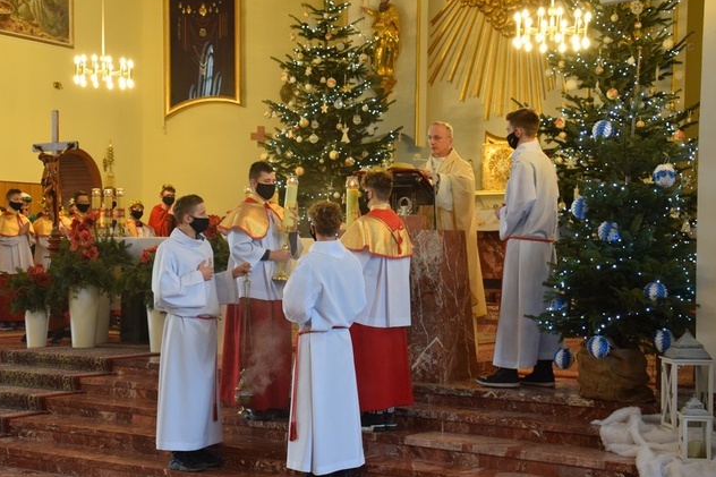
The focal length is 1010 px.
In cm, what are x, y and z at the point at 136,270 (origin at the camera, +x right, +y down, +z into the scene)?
(-213, 31, 968)

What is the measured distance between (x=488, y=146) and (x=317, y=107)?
263 cm

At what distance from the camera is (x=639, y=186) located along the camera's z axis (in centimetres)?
670

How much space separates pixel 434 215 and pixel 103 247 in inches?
149

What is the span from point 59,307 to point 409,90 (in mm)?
6520

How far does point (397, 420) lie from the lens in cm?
689

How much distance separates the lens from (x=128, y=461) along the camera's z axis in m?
6.82

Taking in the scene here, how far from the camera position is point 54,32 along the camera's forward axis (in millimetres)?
17255

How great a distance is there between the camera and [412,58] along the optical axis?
1461 cm

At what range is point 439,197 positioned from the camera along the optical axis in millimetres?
8004

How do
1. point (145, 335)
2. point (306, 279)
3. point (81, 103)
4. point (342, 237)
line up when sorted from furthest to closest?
point (81, 103)
point (145, 335)
point (342, 237)
point (306, 279)

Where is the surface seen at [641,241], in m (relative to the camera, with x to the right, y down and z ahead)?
(1.83, 0.02, 6.57)

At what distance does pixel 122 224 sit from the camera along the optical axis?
10.7m

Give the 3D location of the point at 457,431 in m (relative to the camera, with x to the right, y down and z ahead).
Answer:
(0.65, 1.27, 6.67)

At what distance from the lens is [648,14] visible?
390 inches

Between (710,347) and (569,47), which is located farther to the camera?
(569,47)

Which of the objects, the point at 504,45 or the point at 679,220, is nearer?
the point at 679,220

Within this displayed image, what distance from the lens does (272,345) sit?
6926mm

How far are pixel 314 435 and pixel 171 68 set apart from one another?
13.8 meters

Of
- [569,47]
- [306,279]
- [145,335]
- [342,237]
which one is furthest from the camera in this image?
[569,47]

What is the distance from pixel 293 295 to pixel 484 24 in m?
9.69

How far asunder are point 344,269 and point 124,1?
46.6 feet

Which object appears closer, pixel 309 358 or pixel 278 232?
pixel 309 358
